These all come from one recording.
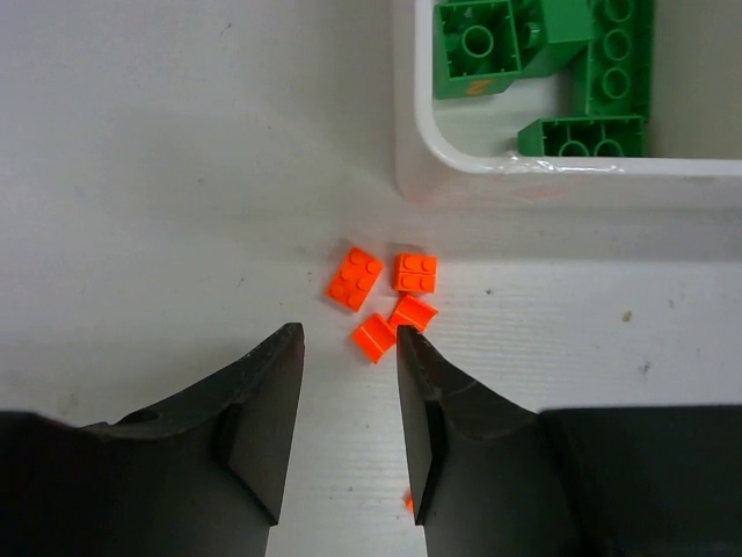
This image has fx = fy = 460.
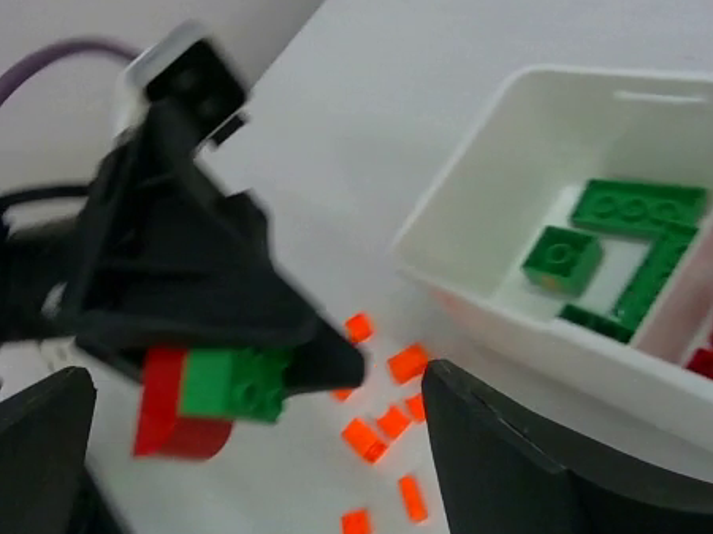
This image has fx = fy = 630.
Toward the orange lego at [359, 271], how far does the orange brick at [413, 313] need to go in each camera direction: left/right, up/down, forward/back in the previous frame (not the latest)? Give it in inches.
0.9 in to the left, 0.7 in up and 0.3 in back.
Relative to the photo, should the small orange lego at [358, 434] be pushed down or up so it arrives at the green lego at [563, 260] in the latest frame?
Up.
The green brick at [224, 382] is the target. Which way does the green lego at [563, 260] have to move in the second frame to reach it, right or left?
Left.
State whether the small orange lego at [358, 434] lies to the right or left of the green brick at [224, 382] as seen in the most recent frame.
Right.
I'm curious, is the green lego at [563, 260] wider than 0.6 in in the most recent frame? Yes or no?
Yes.
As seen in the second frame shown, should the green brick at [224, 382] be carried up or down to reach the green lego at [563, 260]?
Up.
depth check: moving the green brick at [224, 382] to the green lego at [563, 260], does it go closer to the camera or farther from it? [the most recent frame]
Farther.
